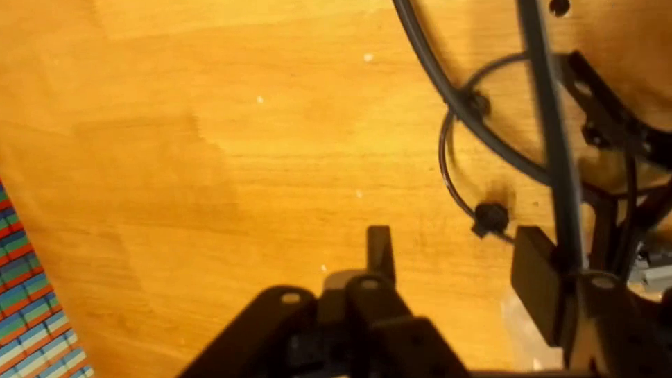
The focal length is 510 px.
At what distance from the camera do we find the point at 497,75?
0.268m

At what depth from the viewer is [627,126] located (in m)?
0.218

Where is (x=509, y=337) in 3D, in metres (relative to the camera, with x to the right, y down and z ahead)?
(0.115, 0.099, 0.327)

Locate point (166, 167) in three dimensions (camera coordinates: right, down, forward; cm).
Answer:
(-13.6, -1.7, 42.2)

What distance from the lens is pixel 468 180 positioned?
300 mm

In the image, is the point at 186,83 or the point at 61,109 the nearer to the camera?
the point at 186,83

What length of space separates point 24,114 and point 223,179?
221 mm

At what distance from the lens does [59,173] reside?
495 millimetres

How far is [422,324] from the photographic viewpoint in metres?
0.098

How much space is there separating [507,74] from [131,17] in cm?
26.5

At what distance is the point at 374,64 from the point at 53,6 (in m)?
0.269

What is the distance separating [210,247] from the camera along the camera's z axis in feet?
1.429

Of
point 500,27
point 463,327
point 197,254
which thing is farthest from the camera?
point 197,254

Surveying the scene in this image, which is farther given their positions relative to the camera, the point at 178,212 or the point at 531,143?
the point at 178,212

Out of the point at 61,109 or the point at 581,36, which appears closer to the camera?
the point at 581,36

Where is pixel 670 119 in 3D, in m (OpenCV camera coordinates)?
(0.158, -0.033, 0.233)

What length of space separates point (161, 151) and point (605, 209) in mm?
324

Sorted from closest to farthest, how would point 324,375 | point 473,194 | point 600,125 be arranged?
1. point 324,375
2. point 600,125
3. point 473,194

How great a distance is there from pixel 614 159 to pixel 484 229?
0.079 m

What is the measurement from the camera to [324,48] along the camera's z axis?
1.026 ft

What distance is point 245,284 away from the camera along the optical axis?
1.422 feet

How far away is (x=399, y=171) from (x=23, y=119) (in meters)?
0.367

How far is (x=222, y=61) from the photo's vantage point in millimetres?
353
